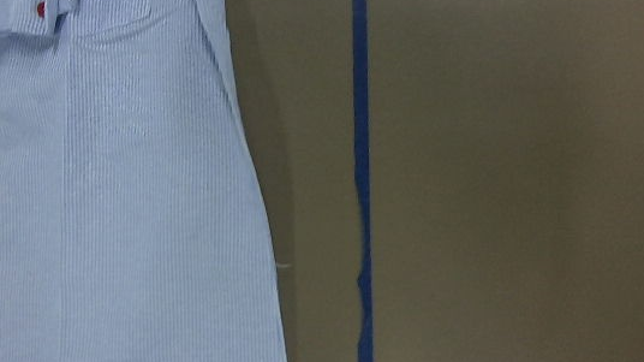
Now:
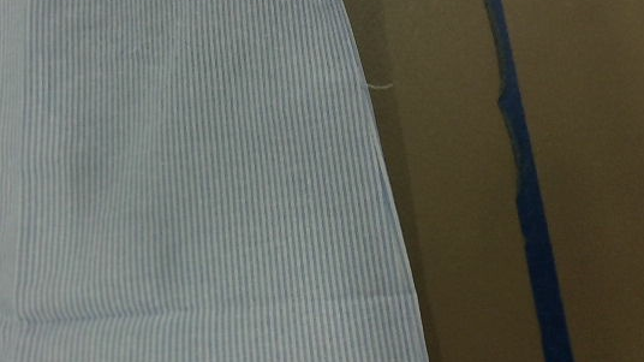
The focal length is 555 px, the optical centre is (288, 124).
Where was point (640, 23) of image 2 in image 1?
[457, 240]
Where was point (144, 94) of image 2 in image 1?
[137, 241]
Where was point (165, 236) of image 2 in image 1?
[146, 338]
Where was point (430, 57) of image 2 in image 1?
[319, 243]
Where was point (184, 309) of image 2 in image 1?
out of view
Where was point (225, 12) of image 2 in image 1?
[190, 194]
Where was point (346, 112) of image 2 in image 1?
[260, 277]
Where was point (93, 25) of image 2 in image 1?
[105, 188]
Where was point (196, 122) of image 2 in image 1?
[168, 268]
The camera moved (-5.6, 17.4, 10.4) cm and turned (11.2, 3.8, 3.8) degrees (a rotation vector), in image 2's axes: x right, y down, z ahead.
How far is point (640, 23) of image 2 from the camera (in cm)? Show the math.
Same point in image 1: (457, 240)
Lens distortion: small
Without the rotation = (457, 240) rotated by (-11.2, -3.8, -3.8) degrees = (438, 345)
Disparity in y = 345 - 23 = 322 px
Pixels from centre = 345 - 124 = 221 px
Depth = (focal length · move down - pixels from centre · move ahead) / disparity = (555 · 17.4 - 221 · 10.4) / 322 = (9657 - 2298.4) / 322 = 7358.6 / 322 = 22.9 cm
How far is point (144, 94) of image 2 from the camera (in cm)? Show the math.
Same point in image 1: (137, 241)
Lens distortion: small
Without the rotation = (137, 241) rotated by (-11.2, -3.8, -3.8) degrees = (98, 377)
Disparity in y = 377 - 94 = 283 px
Pixels from centre = 377 - 124 = 253 px
Depth = (focal length · move down - pixels from centre · move ahead) / disparity = (555 · 17.4 - 253 · 10.4) / 283 = (9657 - 2631.2) / 283 = 7025.8 / 283 = 24.8 cm
